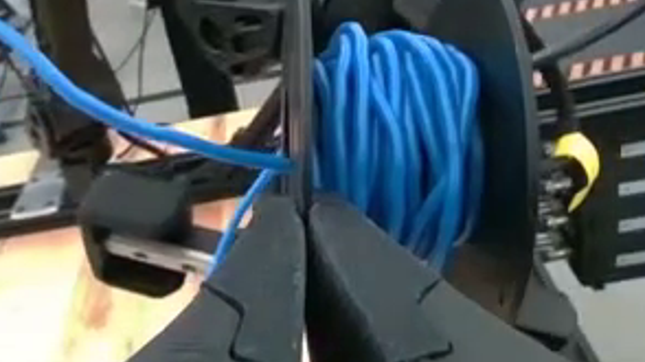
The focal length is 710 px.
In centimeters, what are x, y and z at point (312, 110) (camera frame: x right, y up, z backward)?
(-0.2, 1.4, -13.6)

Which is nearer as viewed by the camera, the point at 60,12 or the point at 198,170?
the point at 60,12

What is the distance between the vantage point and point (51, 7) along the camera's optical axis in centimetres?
52.5

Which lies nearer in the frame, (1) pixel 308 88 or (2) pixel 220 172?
(1) pixel 308 88

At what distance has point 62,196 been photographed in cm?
72.3

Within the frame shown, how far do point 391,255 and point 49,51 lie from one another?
0.542 metres

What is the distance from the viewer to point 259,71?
327 millimetres

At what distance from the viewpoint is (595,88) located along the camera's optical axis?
2.395 feet

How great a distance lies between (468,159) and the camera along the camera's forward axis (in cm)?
14.0

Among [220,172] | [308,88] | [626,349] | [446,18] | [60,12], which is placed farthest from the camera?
[626,349]

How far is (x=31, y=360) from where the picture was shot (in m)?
0.565

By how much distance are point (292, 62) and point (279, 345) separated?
79mm

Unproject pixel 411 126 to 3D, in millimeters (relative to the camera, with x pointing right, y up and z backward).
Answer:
(16, 11, -138)

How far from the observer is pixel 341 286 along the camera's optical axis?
79 millimetres

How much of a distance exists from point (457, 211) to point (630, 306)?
1.471 meters

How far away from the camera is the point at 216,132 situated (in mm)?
825

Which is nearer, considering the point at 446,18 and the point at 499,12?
the point at 499,12

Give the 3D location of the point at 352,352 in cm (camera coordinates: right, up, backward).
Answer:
(0.3, -1.8, -7.9)

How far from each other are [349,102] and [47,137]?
569 millimetres

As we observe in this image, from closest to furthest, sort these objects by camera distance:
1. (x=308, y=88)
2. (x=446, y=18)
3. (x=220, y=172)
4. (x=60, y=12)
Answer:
(x=308, y=88) < (x=446, y=18) < (x=60, y=12) < (x=220, y=172)

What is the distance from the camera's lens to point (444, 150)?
138 millimetres

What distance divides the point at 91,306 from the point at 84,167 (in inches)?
6.03
